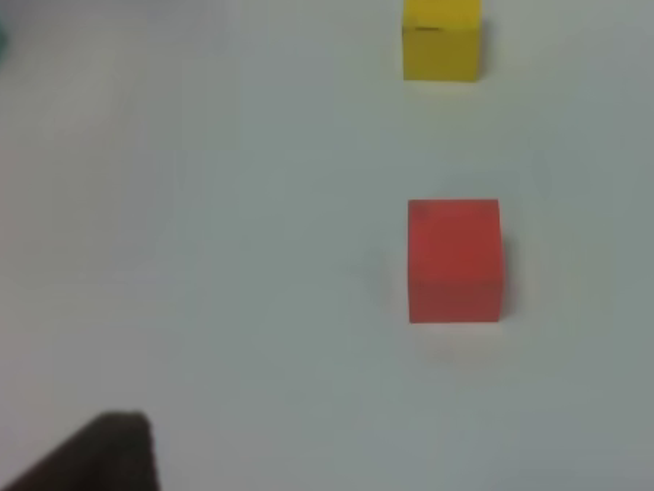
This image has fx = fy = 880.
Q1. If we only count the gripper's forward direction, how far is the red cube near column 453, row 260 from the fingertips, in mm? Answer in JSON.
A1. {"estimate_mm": 232}

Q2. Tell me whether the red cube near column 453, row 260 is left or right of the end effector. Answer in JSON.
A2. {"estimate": "right"}

